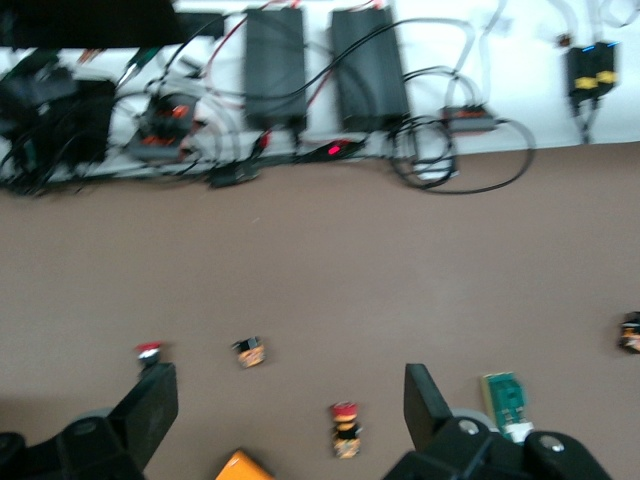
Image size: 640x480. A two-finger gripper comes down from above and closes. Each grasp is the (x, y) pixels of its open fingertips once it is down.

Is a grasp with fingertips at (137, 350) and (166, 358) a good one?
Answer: Yes

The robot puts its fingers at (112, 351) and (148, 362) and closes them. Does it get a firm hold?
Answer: No

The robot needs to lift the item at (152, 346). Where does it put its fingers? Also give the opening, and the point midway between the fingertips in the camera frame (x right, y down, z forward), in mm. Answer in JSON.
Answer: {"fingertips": [[134, 350], [170, 358]], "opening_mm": 60, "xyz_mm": [-273, 176, 616]}

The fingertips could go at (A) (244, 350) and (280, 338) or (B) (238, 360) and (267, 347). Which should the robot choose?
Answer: B

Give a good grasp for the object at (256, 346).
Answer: [[250, 332], [254, 371]]

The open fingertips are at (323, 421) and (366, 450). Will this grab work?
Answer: Yes

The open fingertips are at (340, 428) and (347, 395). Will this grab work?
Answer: No

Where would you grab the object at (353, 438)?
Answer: [[327, 429], [364, 427]]

